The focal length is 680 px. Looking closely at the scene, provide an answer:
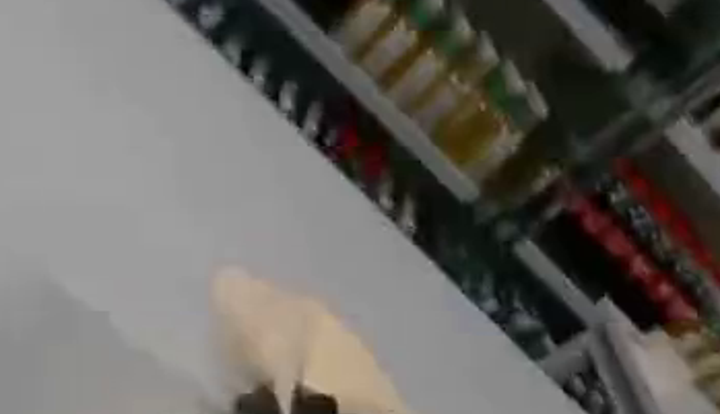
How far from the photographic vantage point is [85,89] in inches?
14.63

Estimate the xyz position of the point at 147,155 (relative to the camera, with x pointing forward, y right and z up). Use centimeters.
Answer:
(37.7, -12.2, 3.0)

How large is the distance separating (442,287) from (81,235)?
39.7 centimetres

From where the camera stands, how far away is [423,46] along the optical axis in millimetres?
1330

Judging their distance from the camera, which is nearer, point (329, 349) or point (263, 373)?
point (263, 373)

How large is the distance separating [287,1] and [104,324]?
106.1 cm

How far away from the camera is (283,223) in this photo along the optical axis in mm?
457

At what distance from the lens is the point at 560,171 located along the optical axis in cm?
130.8

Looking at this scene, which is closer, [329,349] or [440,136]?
[329,349]

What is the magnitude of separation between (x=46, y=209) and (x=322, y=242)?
238mm

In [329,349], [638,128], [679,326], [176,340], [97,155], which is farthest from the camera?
[679,326]

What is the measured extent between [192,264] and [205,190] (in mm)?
76

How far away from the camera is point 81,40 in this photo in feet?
1.332

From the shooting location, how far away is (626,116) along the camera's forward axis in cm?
126.1

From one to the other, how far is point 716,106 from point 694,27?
0.198m

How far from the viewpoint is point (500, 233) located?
53.91 inches

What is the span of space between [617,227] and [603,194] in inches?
3.20

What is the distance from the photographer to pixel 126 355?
10.28 inches

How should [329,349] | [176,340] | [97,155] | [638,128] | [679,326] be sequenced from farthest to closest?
[679,326], [638,128], [329,349], [97,155], [176,340]

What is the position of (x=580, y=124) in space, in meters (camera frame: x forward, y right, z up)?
(1.333, 0.393, 0.148)

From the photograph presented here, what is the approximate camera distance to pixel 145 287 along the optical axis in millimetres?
299

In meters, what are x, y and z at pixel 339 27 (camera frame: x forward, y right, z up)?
(1.305, -0.044, 0.336)
